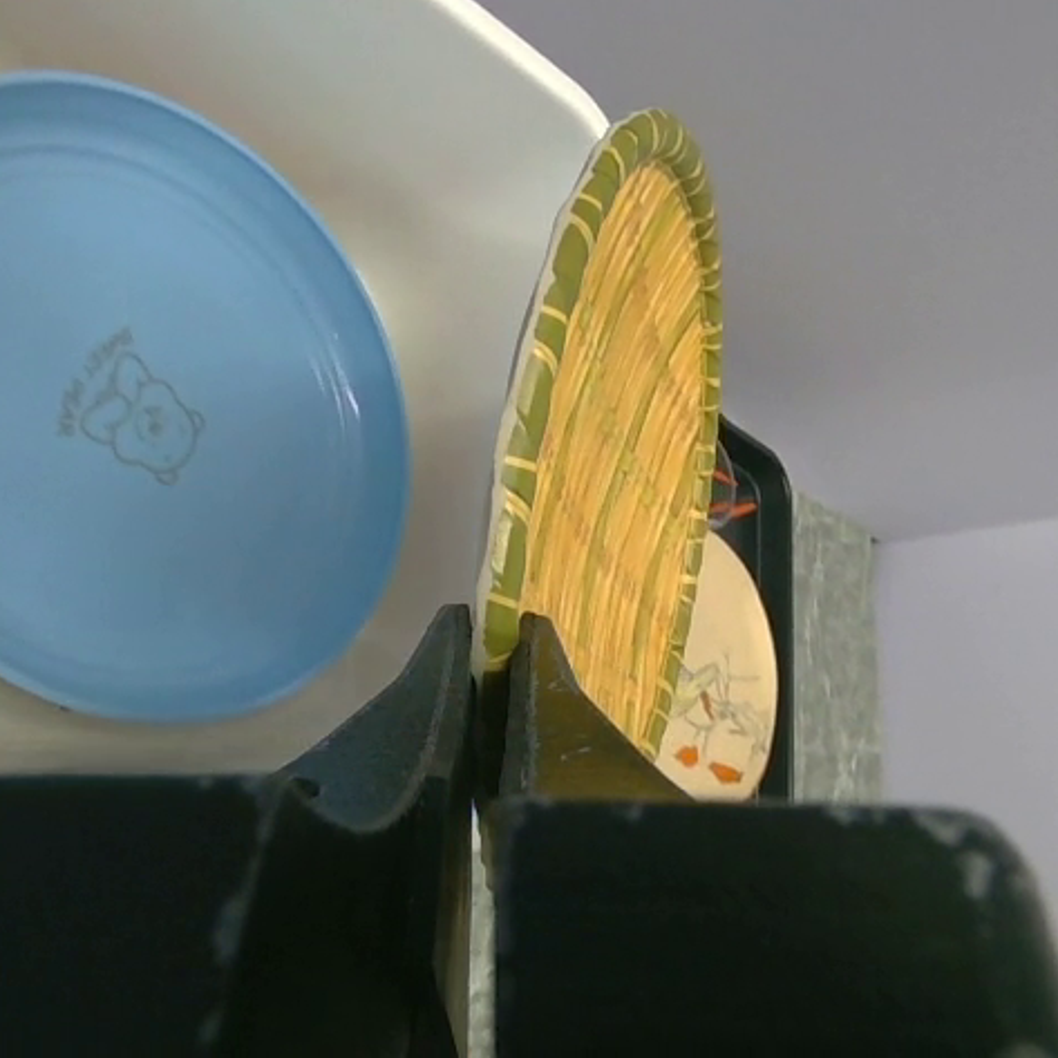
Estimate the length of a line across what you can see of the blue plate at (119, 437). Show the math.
Actual size ≈ 18.9 cm
Edge pixels: (118, 86), (118, 716)
Size in pixels = 716 - 86 = 630 px
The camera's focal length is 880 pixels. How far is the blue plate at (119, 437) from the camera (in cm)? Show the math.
Distance = focal length · actual size / size in pixels = 880 · 18.9 / 630 = 26.4 cm
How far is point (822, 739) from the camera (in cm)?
76.6
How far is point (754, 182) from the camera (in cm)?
42.9
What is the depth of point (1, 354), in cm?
24.5
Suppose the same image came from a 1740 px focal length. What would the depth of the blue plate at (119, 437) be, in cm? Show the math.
Distance = focal length · actual size / size in pixels = 1740 · 18.9 / 630 = 52.2 cm
